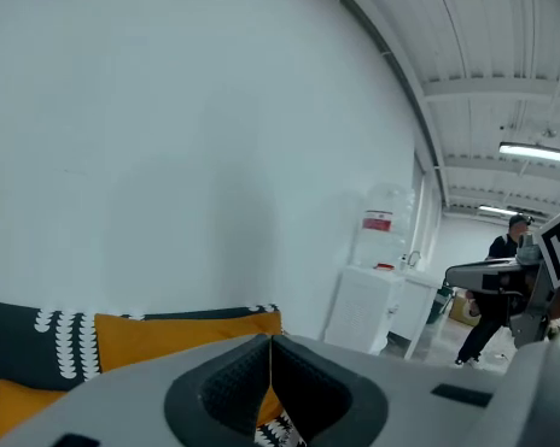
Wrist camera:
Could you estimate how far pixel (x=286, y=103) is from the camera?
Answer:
Depth: 67.0 centimetres.
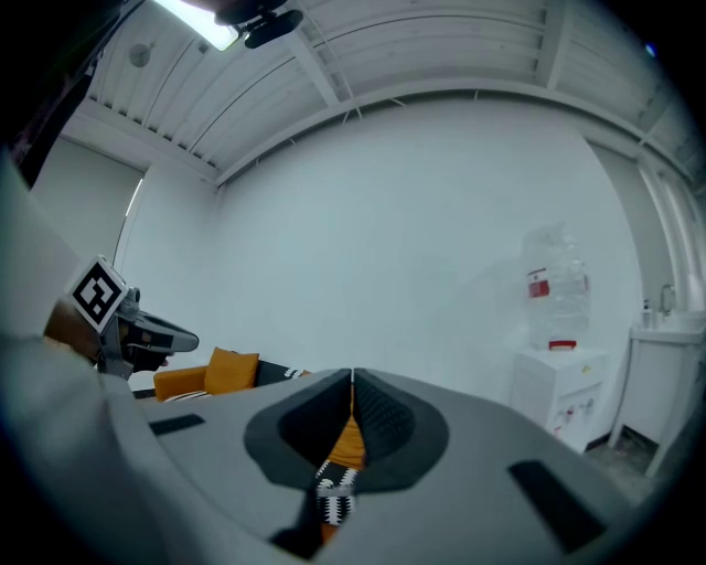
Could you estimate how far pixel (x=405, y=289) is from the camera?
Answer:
Depth: 80.1 centimetres.
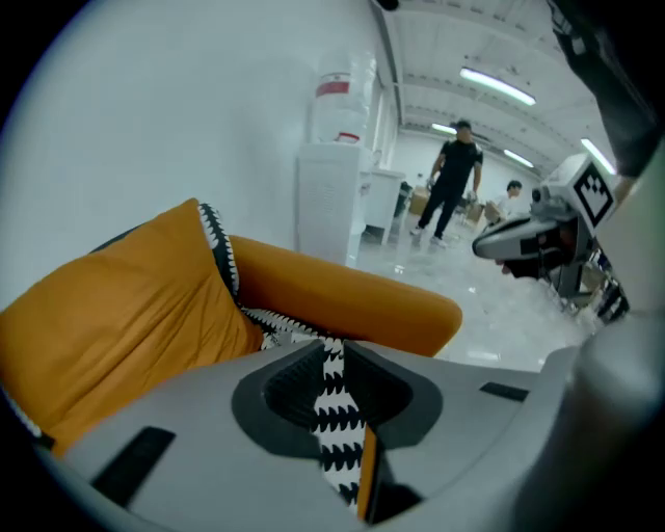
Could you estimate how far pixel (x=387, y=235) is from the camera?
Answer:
Depth: 170.8 centimetres.
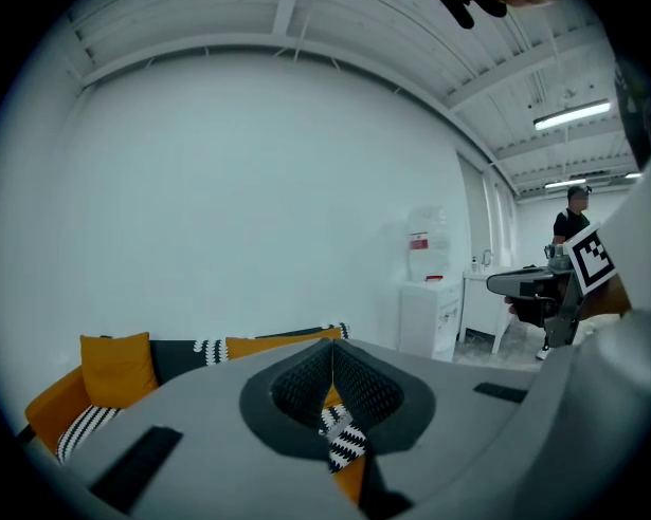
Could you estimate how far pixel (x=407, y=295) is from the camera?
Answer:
Depth: 95.5 centimetres.
